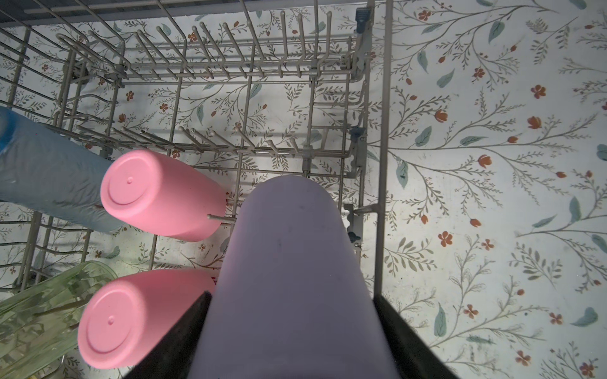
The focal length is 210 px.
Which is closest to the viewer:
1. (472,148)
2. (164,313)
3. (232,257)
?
(232,257)

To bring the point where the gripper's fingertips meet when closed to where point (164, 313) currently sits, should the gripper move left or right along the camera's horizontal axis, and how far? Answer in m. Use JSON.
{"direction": "left", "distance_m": 0.106}

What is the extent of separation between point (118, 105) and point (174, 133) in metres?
0.127

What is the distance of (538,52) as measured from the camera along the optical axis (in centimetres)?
27.6

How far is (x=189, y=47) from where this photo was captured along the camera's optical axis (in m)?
0.346

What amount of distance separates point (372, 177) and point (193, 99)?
0.997 feet

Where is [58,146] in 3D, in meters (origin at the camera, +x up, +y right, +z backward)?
(0.034, -0.223, -0.202)

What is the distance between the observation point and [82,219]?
24.4 centimetres

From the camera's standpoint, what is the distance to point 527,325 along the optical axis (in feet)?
0.774

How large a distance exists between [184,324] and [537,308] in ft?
1.187

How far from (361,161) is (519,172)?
0.217m

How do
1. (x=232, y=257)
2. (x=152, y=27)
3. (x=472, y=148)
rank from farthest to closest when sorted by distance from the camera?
(x=152, y=27) > (x=472, y=148) > (x=232, y=257)

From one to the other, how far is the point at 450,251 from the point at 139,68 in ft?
1.811

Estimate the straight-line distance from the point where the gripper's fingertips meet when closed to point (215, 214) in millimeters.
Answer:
175

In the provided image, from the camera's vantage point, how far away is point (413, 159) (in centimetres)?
28.2

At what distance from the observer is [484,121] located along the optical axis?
0.900ft

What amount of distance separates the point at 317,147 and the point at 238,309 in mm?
261

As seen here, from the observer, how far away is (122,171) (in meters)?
0.183

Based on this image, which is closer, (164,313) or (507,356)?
(164,313)

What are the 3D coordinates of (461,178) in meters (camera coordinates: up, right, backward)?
(0.007, 0.215, -0.269)

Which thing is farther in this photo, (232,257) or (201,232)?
(201,232)

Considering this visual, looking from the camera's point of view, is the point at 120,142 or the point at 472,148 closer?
the point at 472,148

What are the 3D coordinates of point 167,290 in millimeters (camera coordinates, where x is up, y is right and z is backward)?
(-89, -112, -191)

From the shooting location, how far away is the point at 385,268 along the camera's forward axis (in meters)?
0.268

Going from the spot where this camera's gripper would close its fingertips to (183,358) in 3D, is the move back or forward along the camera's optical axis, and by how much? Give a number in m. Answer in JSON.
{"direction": "back", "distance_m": 0.029}

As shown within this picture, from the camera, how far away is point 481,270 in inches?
9.87

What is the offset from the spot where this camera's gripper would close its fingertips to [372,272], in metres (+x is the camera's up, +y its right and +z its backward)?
(-0.055, 0.103, -0.176)
